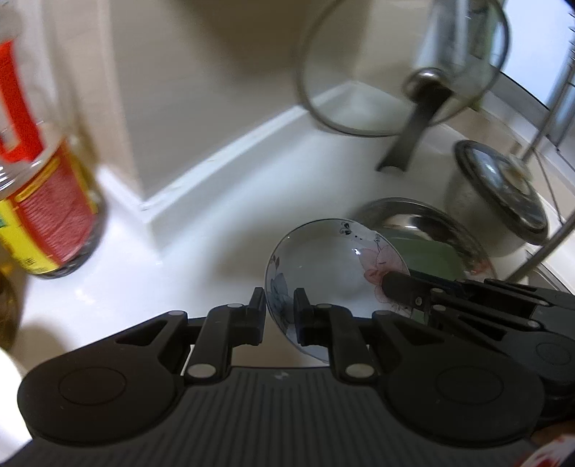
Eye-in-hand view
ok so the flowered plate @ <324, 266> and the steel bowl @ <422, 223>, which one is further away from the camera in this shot The steel bowl
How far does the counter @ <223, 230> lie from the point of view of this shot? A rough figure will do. 0.27 meters
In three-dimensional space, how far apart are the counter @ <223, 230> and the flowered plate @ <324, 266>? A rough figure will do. 0.13 meters
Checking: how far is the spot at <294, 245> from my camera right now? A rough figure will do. 0.17 meters
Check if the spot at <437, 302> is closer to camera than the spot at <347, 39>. Yes
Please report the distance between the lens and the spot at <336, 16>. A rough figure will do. 0.28 meters
